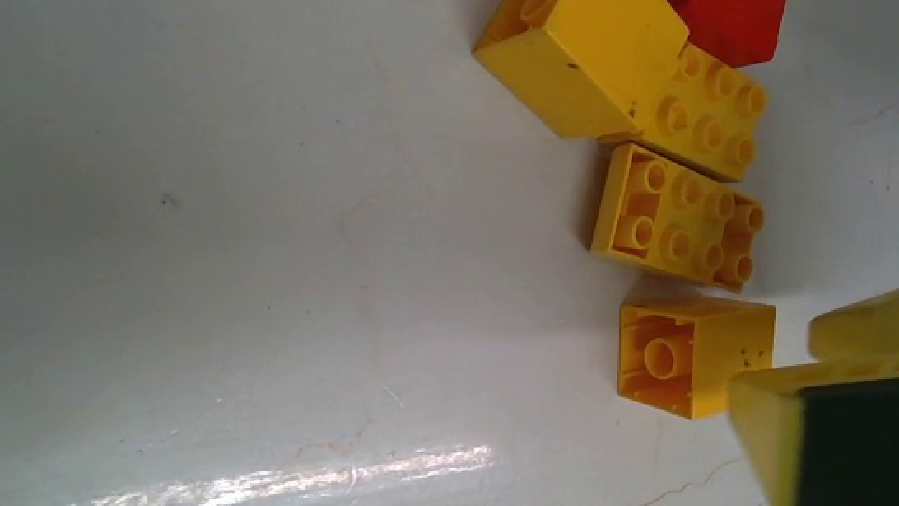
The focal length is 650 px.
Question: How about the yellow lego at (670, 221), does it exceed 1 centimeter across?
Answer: yes

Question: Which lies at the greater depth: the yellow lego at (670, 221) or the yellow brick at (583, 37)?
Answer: yellow lego

